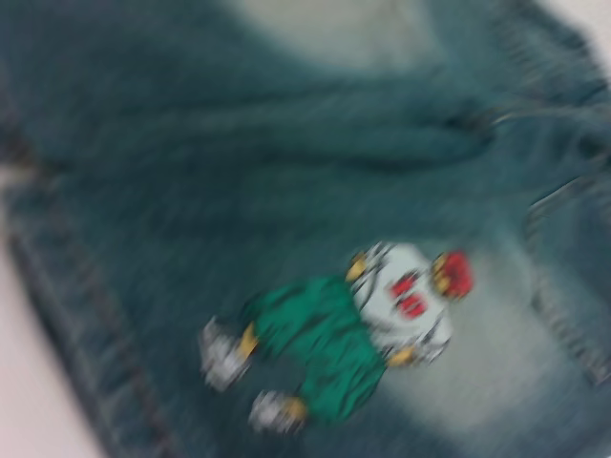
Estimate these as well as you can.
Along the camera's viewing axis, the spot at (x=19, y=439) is 7in out.
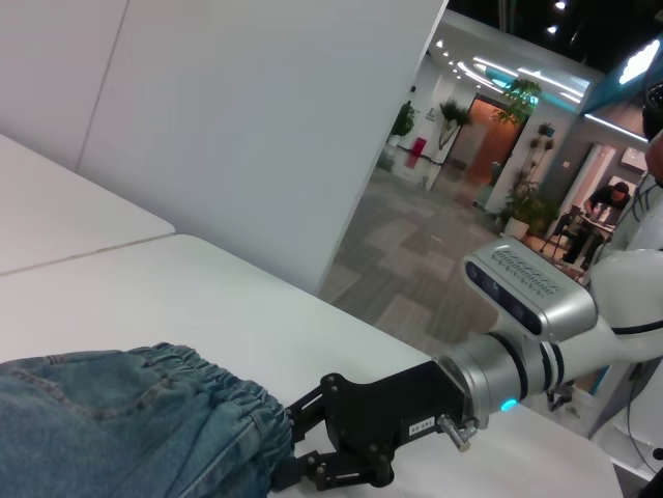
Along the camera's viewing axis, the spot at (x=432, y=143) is 199in out.
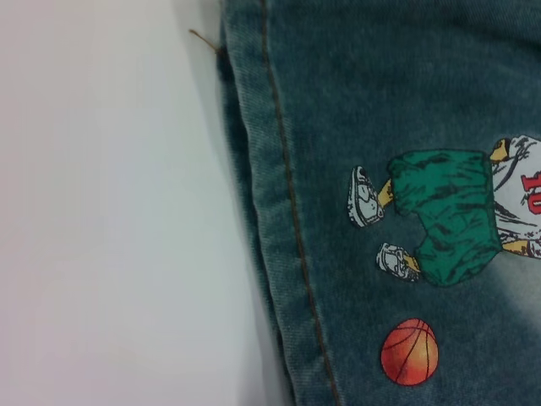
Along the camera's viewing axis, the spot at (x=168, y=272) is 7in out.
